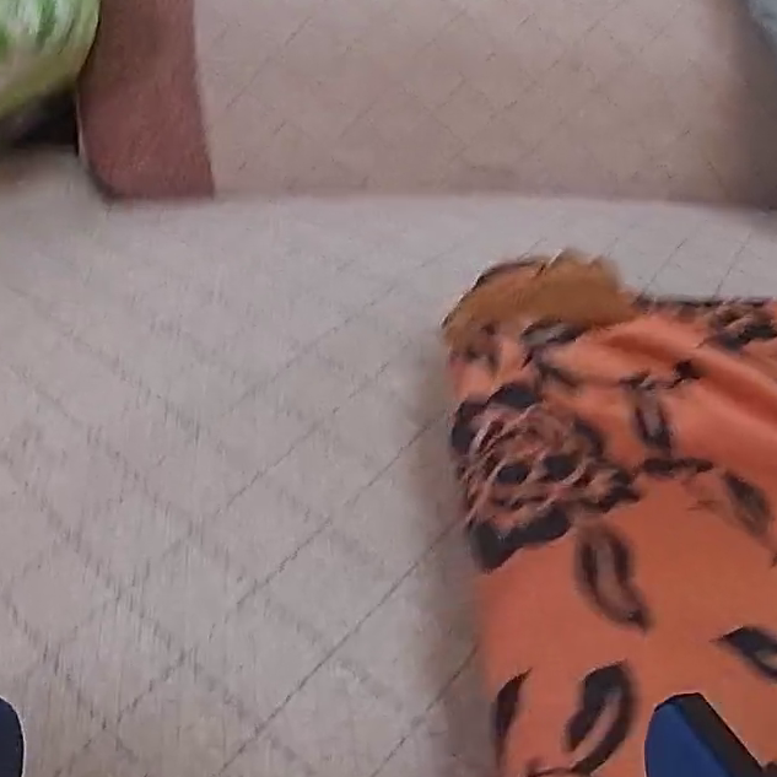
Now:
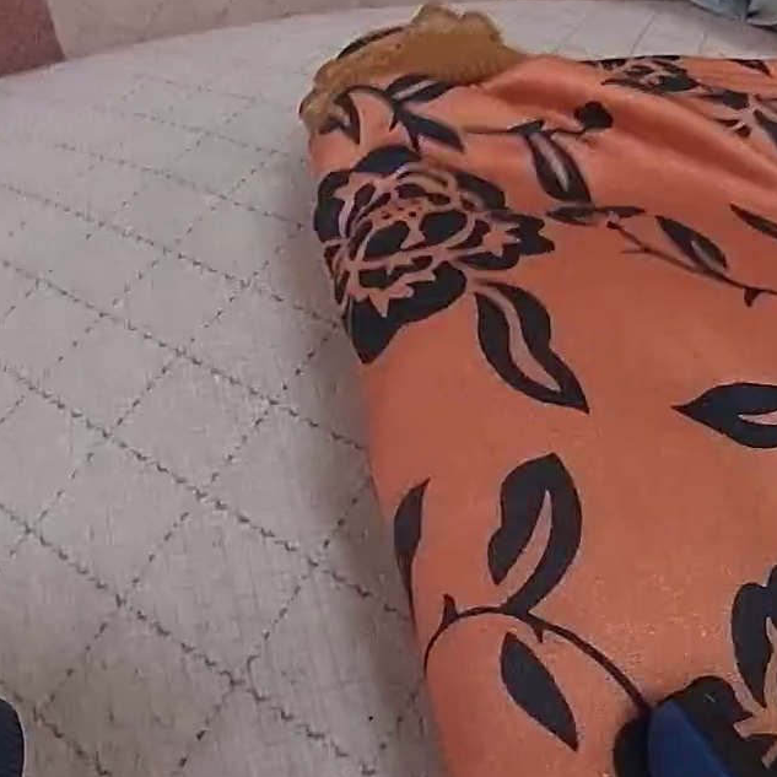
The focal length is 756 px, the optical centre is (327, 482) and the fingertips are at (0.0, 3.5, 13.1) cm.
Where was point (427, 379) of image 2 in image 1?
[534, 594]
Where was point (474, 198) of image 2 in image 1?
[584, 443]
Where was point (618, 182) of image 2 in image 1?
[698, 436]
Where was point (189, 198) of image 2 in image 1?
[336, 378]
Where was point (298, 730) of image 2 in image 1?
out of view
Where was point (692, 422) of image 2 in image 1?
[720, 653]
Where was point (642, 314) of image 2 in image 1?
[697, 563]
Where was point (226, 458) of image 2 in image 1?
[355, 625]
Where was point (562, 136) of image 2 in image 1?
[660, 389]
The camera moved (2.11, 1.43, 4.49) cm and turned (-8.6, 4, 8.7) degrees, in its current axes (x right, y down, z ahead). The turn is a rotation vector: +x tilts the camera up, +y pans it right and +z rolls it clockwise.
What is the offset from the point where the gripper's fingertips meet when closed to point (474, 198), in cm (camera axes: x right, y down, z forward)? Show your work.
Match in image 1: (584, 443)
Lens distortion: too large to triangulate
Estimated depth ≈ 17.0 cm
Right of the camera ≈ 3.5 cm
Down from the camera ≈ -6.8 cm
From the fingertips = (right, down, depth) − fingertips = (3.5, -6.8, 17.0) − (0.0, 3.5, 13.1) = (3.5, -10.3, 3.9) cm
Between the fingers? no
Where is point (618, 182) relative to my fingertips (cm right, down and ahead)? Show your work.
Match in image 1: (698, 436)
Lens distortion: too large to triangulate
Estimated depth ≈ 17.8 cm
Right of the camera ≈ 7.7 cm
Down from the camera ≈ -7.9 cm
From the fingertips = (right, down, depth) − fingertips = (7.7, -7.9, 17.8) − (0.0, 3.5, 13.1) = (7.7, -11.4, 4.7) cm
Between the fingers? no
